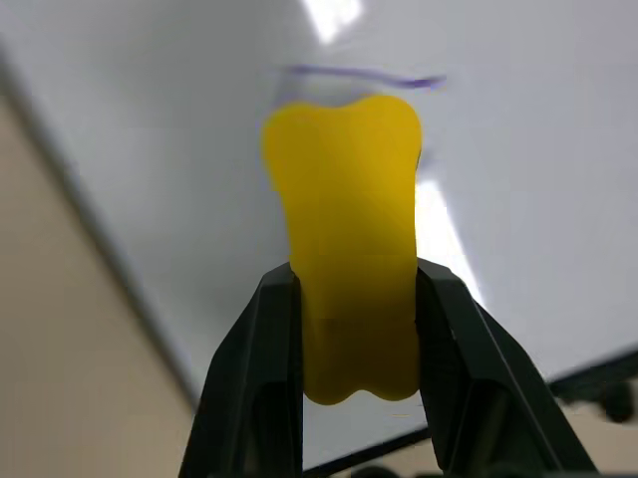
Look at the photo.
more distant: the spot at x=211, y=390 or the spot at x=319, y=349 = spot at x=319, y=349
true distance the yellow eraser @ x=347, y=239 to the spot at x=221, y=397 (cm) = 4
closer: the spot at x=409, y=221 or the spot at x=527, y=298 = spot at x=409, y=221
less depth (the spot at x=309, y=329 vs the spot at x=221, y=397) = spot at x=221, y=397
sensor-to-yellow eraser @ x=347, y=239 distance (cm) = 8
